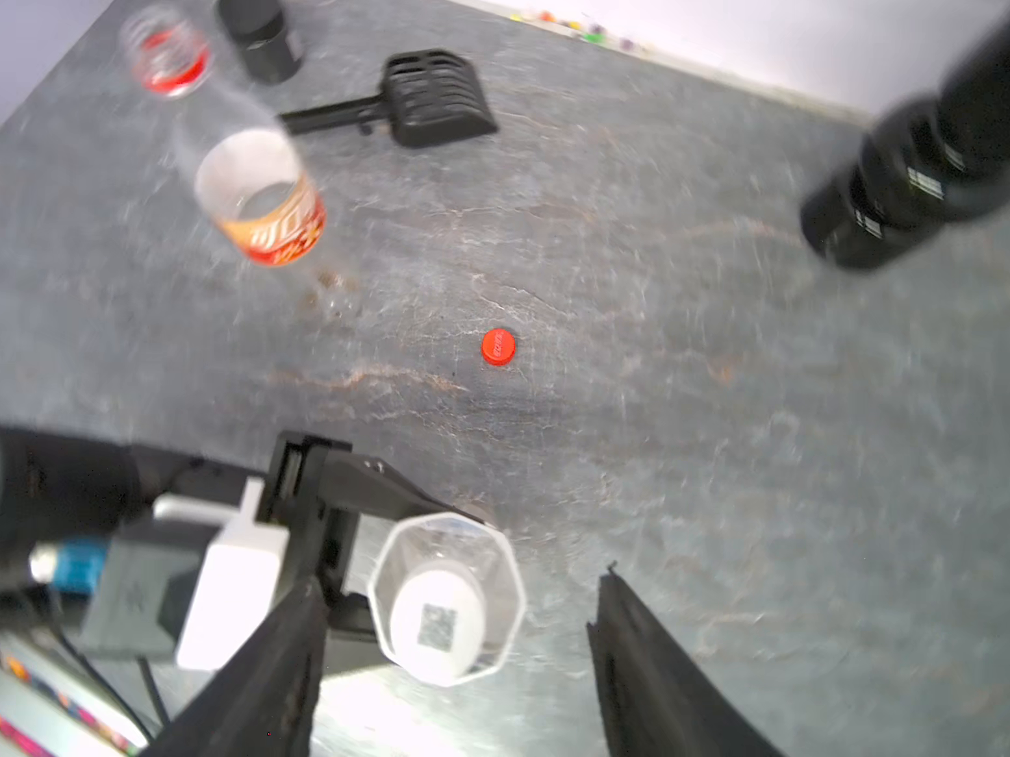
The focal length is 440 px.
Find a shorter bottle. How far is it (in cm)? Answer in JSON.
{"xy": [238, 160], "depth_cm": 22.7}
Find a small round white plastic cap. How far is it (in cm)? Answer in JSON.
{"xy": [437, 622], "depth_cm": 13.5}
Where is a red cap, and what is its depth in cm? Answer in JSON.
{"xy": [498, 341], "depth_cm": 38.2}
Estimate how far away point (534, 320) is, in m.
0.394
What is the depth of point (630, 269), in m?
0.408
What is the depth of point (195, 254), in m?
0.421
